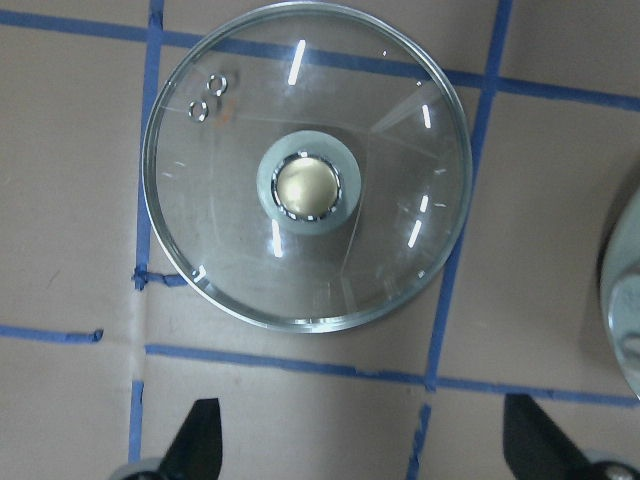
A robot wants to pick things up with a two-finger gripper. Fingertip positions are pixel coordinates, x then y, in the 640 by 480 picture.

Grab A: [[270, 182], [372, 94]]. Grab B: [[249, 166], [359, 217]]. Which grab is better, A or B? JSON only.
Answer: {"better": "B", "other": "finger_hits_object"}

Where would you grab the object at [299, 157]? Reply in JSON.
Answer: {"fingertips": [[256, 216], [358, 154]]}

